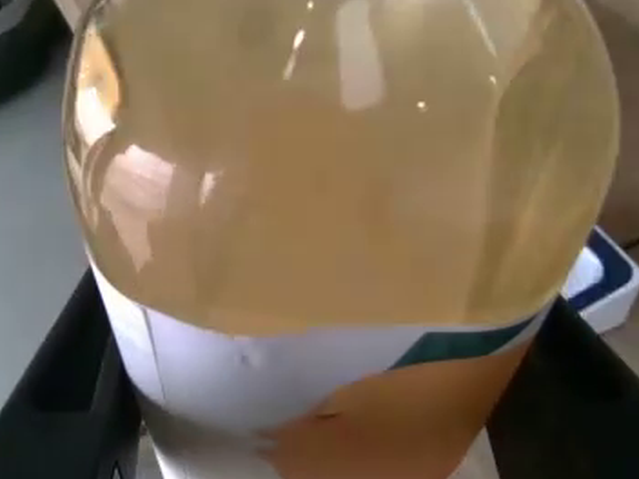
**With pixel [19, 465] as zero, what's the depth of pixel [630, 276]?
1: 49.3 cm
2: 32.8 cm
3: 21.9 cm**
2: 32.8 cm

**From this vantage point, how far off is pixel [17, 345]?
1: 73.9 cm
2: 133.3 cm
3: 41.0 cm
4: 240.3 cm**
2: 133.3 cm

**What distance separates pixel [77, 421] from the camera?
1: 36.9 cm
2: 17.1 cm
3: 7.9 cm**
3: 7.9 cm

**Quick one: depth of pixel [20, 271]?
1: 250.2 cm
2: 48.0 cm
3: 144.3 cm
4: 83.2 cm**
3: 144.3 cm

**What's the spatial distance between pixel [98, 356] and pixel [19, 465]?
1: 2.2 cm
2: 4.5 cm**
1: 2.2 cm

